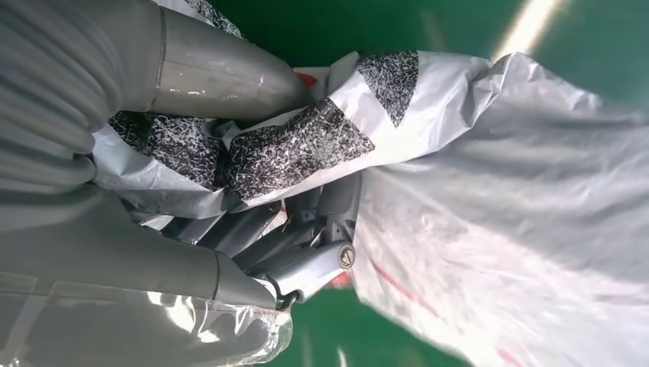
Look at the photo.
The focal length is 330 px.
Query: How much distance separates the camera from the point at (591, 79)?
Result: 17.4 cm
